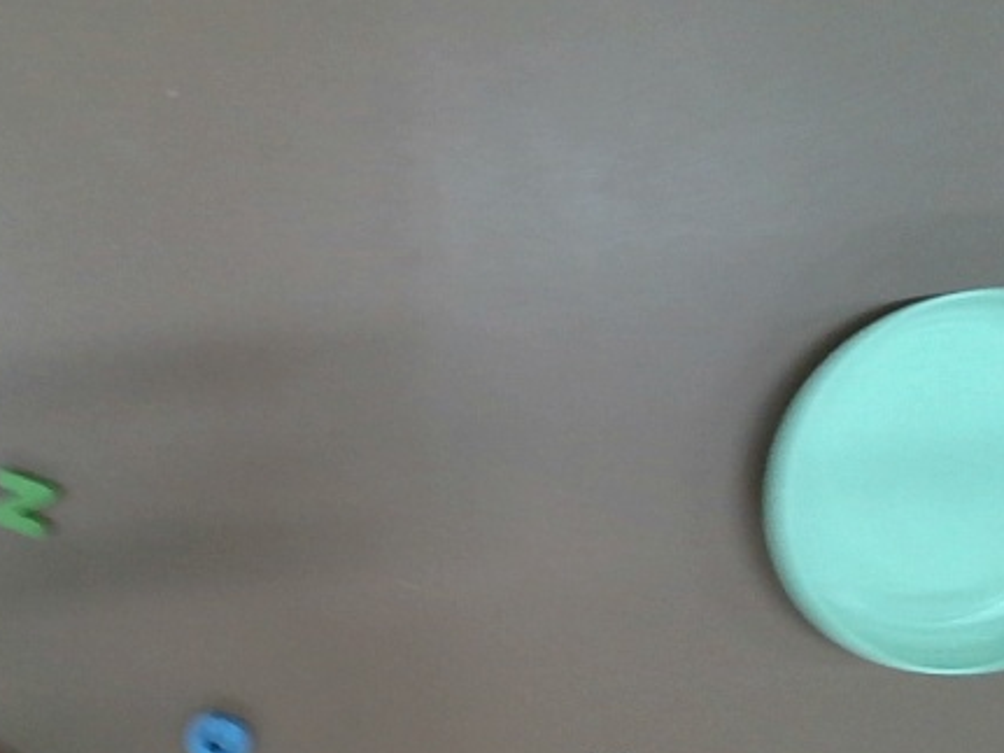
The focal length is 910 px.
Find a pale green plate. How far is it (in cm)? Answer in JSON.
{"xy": [942, 488], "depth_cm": 46.6}
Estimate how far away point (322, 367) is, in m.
0.465
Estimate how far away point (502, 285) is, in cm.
45.6
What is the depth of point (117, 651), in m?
0.496
